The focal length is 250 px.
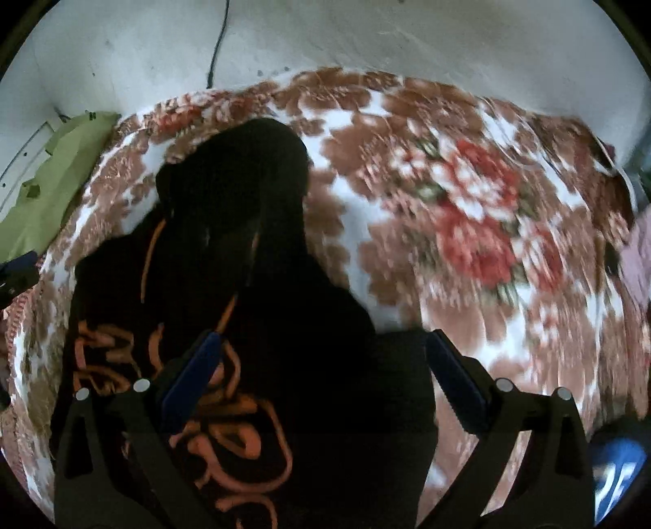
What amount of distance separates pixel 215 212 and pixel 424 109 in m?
0.41

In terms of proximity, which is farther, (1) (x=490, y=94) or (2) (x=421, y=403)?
(1) (x=490, y=94)

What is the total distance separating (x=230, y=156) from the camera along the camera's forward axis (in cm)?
32.3

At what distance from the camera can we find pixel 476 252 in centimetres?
29.9

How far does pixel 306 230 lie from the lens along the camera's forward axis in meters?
0.32

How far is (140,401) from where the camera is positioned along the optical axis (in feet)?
0.17

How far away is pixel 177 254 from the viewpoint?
0.868ft

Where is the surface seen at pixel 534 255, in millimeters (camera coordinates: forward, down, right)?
(291, -12, 329)

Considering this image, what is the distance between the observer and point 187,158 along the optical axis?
0.34 meters

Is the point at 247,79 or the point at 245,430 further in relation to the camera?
the point at 247,79

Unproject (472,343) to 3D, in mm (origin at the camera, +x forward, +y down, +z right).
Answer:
(240, 92, 169)

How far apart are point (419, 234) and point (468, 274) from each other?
0.277 ft

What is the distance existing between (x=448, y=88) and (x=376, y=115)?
17.1 centimetres

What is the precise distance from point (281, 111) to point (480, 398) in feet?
1.73

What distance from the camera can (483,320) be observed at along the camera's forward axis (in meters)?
0.25

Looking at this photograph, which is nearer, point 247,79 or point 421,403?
point 421,403

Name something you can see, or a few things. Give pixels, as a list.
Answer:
- green cushion (53, 191)

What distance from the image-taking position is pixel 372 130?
1.277ft
